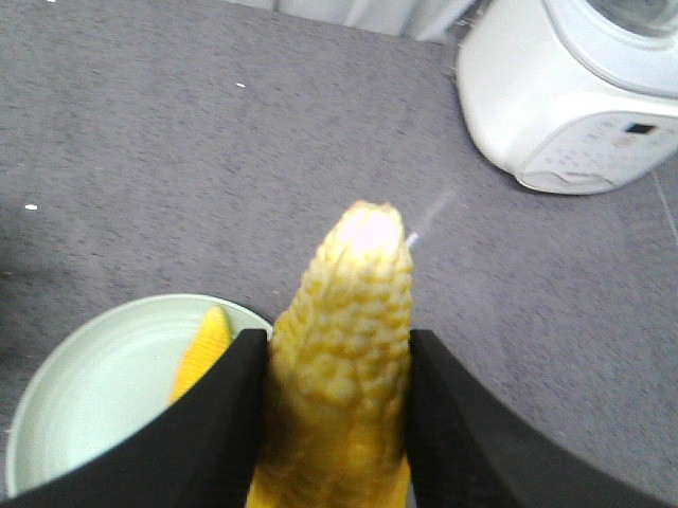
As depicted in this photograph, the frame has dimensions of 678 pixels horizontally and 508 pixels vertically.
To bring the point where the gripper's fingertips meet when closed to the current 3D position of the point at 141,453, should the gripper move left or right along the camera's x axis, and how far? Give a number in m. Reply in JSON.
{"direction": "left", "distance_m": 0.026}

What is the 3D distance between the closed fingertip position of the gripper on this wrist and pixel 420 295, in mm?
372

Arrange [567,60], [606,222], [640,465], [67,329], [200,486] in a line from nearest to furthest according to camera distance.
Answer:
[200,486], [67,329], [567,60], [640,465], [606,222]

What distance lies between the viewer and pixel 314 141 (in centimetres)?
52.6

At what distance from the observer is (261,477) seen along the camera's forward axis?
0.111 meters

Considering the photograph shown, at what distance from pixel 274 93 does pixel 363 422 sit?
1.572 feet

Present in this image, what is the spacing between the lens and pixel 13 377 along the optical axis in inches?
14.61

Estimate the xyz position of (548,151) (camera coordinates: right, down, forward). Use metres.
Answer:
(0.196, -0.081, 0.494)

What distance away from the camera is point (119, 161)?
1.511 feet

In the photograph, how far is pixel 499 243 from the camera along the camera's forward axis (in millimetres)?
534

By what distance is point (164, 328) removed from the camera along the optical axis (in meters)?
0.402

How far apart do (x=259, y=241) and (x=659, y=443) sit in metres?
0.413

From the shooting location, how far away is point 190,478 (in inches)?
2.49

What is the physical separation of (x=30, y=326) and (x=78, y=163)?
0.143 meters

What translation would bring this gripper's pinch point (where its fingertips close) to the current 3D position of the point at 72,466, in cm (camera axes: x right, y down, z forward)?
(-17.8, 12.3, 23.3)

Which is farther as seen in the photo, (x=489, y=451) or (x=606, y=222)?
(x=606, y=222)

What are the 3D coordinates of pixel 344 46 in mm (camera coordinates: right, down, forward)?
(7, -217, 595)

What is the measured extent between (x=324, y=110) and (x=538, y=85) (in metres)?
0.208

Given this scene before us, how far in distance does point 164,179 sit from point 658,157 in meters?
0.474

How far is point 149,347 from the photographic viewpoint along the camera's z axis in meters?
0.396

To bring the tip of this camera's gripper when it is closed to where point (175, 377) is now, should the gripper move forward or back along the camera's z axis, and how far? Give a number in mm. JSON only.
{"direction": "forward", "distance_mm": 271}

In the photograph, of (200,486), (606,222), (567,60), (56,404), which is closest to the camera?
(200,486)

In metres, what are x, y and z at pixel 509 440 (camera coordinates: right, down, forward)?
(0.024, 0.029, 0.075)

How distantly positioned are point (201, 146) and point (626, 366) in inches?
18.06

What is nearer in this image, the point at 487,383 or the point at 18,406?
the point at 18,406

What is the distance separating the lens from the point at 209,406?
0.083 metres

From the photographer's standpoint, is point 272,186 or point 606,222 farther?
point 606,222
